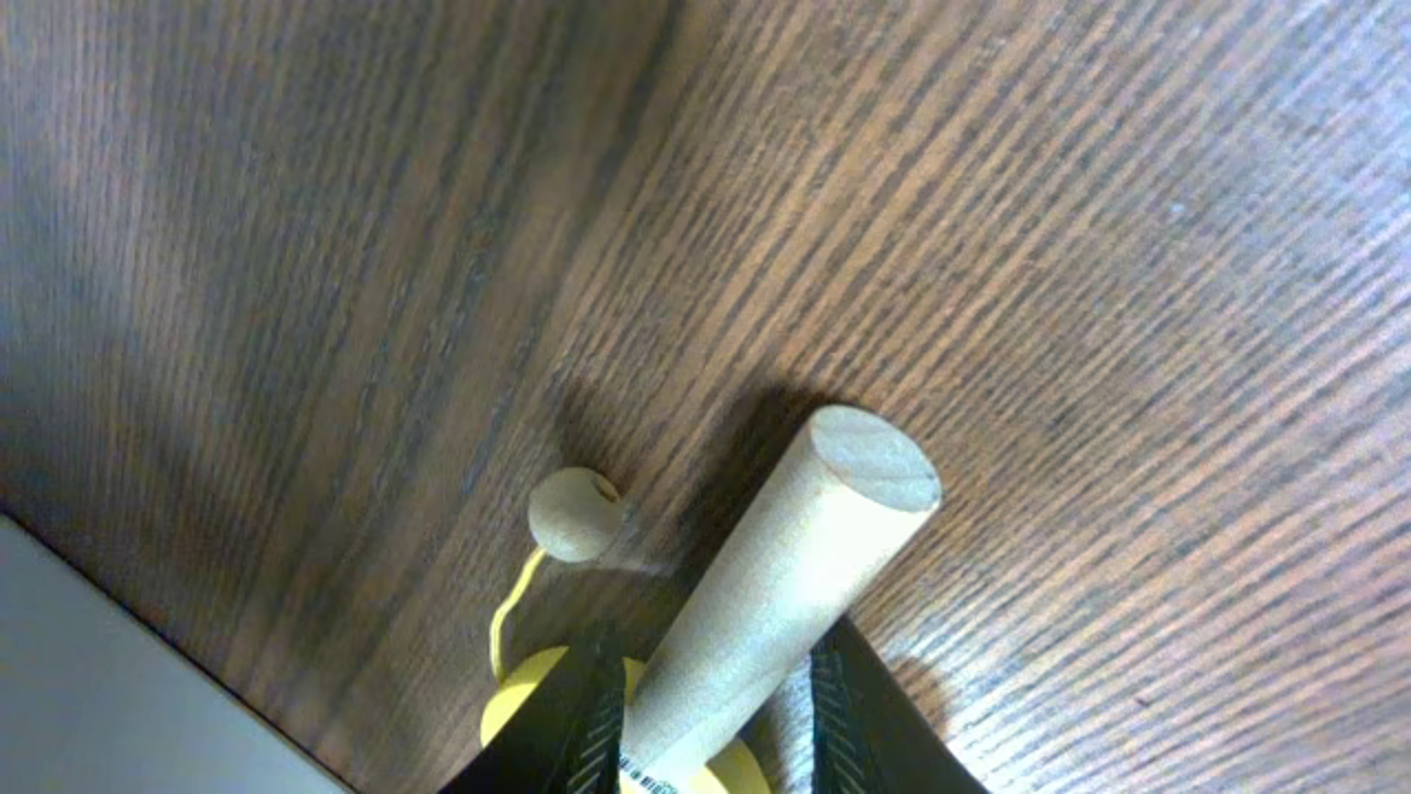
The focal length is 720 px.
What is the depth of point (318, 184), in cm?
9.6
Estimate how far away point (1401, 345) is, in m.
0.063
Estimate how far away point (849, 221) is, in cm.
7.5
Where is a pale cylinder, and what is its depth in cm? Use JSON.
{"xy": [845, 503], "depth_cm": 7.0}
